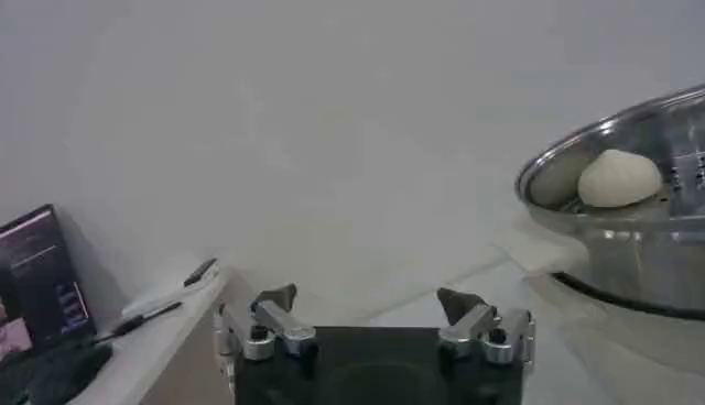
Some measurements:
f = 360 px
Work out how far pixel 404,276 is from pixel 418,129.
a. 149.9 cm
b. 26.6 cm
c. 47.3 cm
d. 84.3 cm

b.

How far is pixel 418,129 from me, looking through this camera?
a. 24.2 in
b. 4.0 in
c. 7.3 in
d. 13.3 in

a.

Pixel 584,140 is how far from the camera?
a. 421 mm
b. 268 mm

a.

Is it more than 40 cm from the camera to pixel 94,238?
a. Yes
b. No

a.

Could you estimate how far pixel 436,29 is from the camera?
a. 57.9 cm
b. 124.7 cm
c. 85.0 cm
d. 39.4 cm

a.

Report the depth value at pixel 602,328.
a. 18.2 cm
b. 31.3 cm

b.

